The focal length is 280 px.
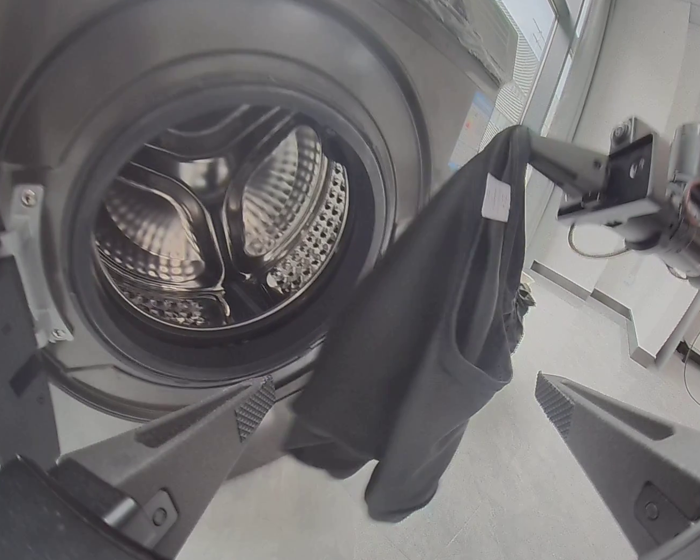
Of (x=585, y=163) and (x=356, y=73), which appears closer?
(x=585, y=163)

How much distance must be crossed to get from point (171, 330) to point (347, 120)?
30.8 cm

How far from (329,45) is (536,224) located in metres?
2.323

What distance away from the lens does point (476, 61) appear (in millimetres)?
245

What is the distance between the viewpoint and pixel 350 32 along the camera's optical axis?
170 mm

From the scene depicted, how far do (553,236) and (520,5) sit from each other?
1.762 m

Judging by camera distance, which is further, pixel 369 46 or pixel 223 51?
pixel 369 46

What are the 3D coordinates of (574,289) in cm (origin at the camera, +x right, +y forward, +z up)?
(185.0, 186.8, -13.8)

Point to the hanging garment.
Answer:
(421, 333)

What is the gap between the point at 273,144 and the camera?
476 mm

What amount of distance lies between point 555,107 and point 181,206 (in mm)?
2314

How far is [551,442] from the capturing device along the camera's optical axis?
65.2 centimetres

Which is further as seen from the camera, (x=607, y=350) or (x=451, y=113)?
(x=607, y=350)

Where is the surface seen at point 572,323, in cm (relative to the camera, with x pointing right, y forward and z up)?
(139.5, 143.5, -32.5)

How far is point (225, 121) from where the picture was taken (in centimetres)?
39.8

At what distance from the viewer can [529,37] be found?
3.579 ft

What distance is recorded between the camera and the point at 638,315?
1.458m

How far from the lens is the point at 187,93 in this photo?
147mm
